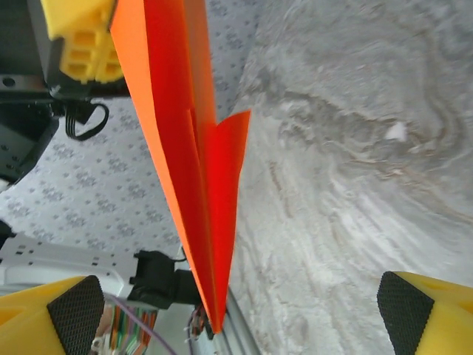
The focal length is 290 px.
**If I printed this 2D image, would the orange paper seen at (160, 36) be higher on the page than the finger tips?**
Yes.

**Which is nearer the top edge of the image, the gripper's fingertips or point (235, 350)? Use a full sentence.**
The gripper's fingertips are closer to the top edge than point (235, 350).

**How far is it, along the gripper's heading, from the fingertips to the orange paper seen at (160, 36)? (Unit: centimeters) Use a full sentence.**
Depth-wise, along the approach, the orange paper lies in front of the fingers by 4.7 centimetres.

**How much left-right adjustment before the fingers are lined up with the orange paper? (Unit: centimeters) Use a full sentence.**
Relative to the jaws, the side-to-side position of the orange paper is 2.9 centimetres left.

